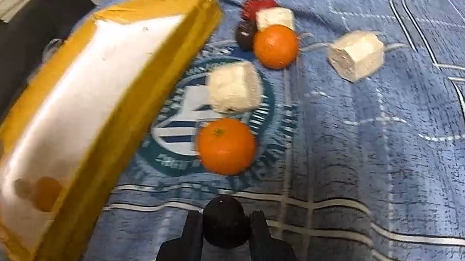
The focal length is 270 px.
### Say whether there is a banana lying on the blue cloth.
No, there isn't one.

### Give me the depth of the dark round fruit seen at <226, 221>. Give it in centimetres. Round it. Answer in JSON.
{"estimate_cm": 11}

### At what distance from the camera does the blue-clothed desk seen at <419, 143> appear (centimetres)? Round it. Answer in JSON.
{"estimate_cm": 12}

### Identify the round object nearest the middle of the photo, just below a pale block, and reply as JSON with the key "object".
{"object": "orange"}

### How broad is the orange seen at <227, 146> (centimetres)? Round it. Answer in JSON.
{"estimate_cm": 4}

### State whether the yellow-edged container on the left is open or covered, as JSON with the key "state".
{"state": "open"}

